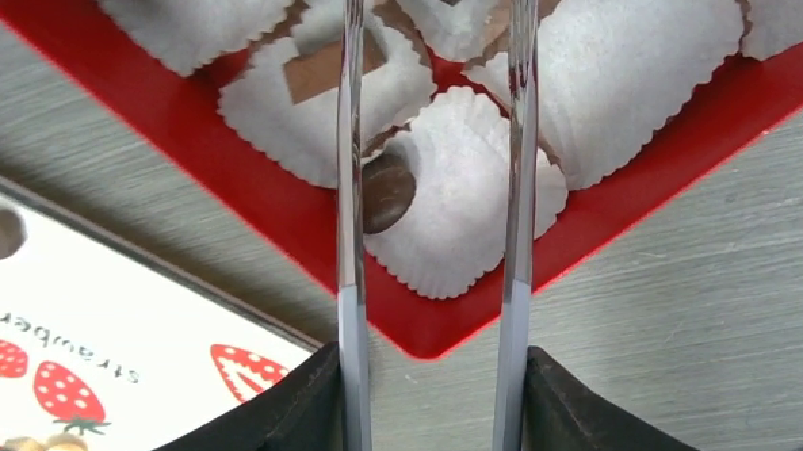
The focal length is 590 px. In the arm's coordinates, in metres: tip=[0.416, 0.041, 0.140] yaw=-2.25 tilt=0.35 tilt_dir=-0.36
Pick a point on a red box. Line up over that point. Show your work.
Red box: pixel (417, 327)
Going straight down, the gripper lands at: (466, 178)
Error right in the image ~ -0.017 m
Error up in the image ~ -0.052 m
Image right, in the arm's axes = (cos(yaw), sin(yaw)) = (cos(-2.25), sin(-2.25)) = (-0.628, -0.778)
Image up, in the arm's axes = (-sin(yaw), cos(yaw)) = (0.778, -0.628)
Move = error right * image right + error up * image up = -0.017 * (-0.628, -0.778) + (-0.052) * (0.778, -0.628) = (-0.030, 0.046) m
Target = tip + move = (0.416, 0.041) + (-0.030, 0.046) = (0.386, 0.087) m
Distance to move = sqrt((-0.030)**2 + 0.046**2) = 0.055 m
Lined up to begin with (within 0.02 m)? 0.055 >= 0.02, so no
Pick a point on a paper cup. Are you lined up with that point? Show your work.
Paper cup: pixel (461, 229)
Going straight down, the gripper lands at: (466, 178)
Error right in the image ~ -0.002 m
Error up in the image ~ -0.026 m
Image right, in the arm's axes = (cos(yaw), sin(yaw)) = (cos(-2.25), sin(-2.25)) = (-0.628, -0.778)
Image up, in the arm's axes = (-sin(yaw), cos(yaw)) = (0.778, -0.628)
Move = error right * image right + error up * image up = -0.002 * (-0.628, -0.778) + (-0.026) * (0.778, -0.628) = (-0.019, 0.018) m
Target = tip + move = (0.416, 0.041) + (-0.019, 0.018) = (0.397, 0.059) m
Distance to move = sqrt((-0.019)**2 + 0.018**2) = 0.026 m
Lined up (within 0.02 m)? 0.026 >= 0.02, so no
